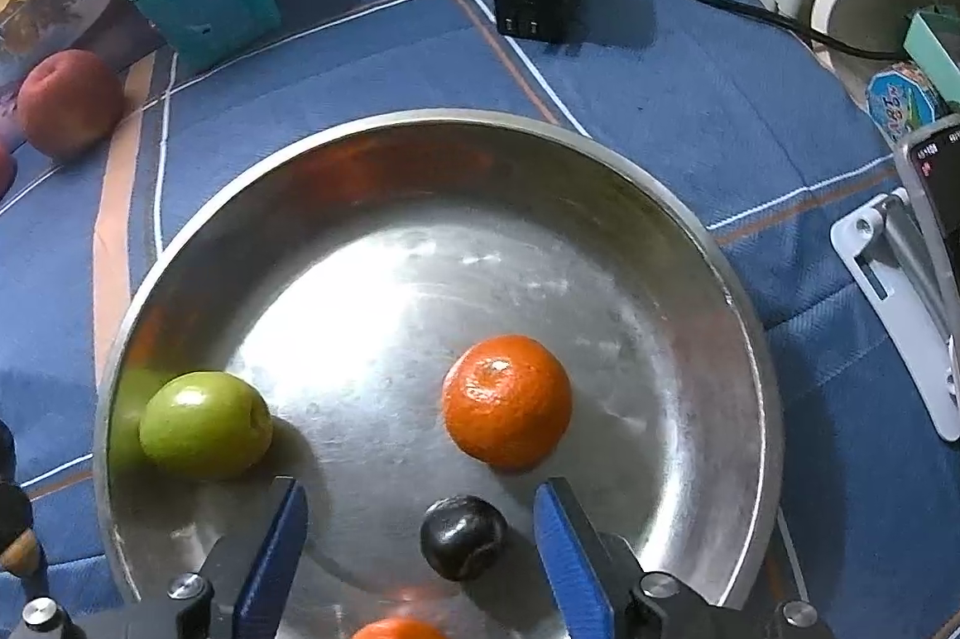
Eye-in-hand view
1. Return the name of the smaller real object: the small orange at [508, 389] or the dark round fruit at [462, 535].
The dark round fruit
2. Compared to the metal plate at [384, 244], is the green fruit at [209, 423] more to the left or to the right in this photo?
Left
3. Moving the small orange at [508, 389] toward the dark round fruit at [462, 535]: up or down, as seen in the picture?
Down
4. which direction does the green fruit at [209, 423] need to be dragged to reach the dark round fruit at [462, 535], right or left?
Right
